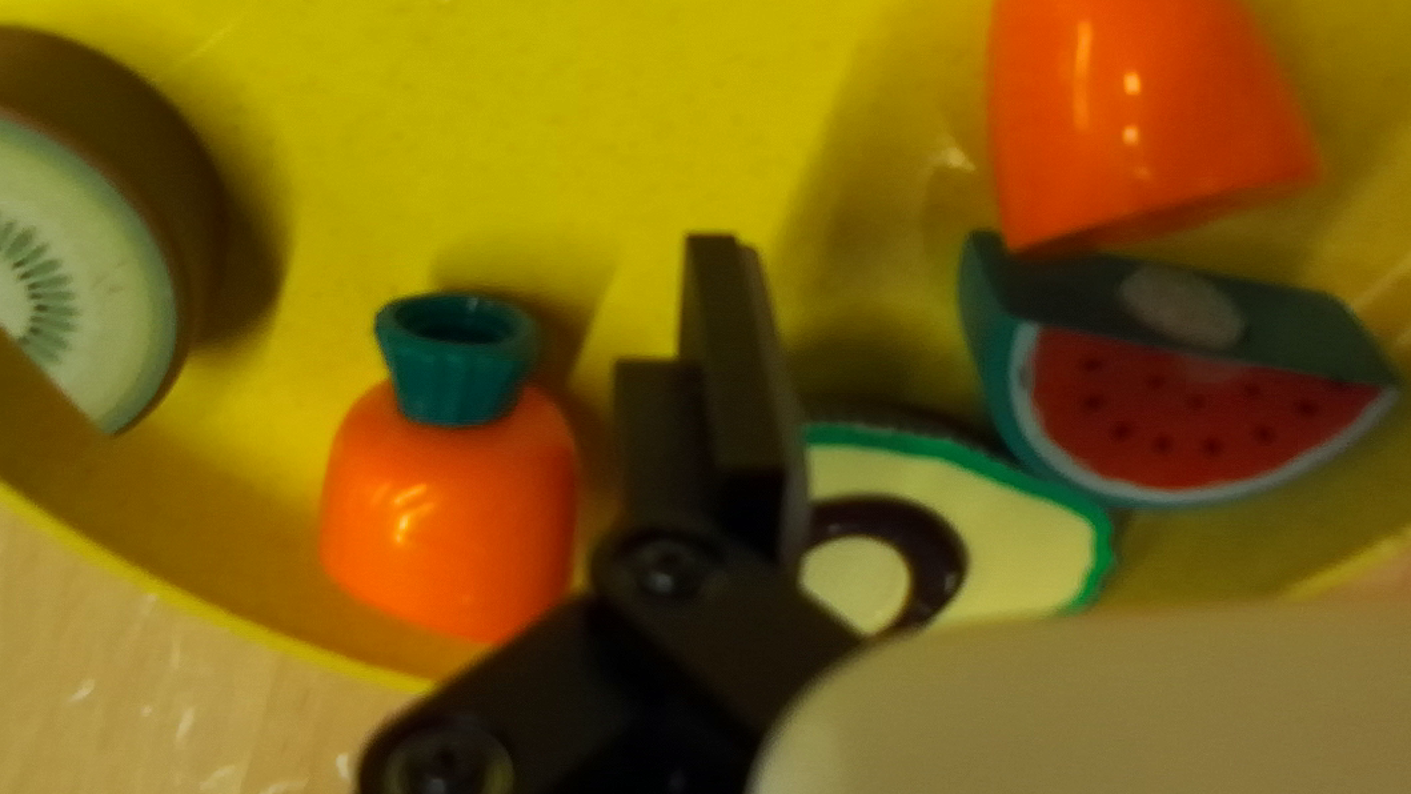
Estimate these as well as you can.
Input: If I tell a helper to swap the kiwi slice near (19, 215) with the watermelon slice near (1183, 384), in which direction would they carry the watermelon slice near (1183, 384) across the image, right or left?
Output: Left
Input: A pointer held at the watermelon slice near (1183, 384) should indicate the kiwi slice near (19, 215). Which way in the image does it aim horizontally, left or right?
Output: Left
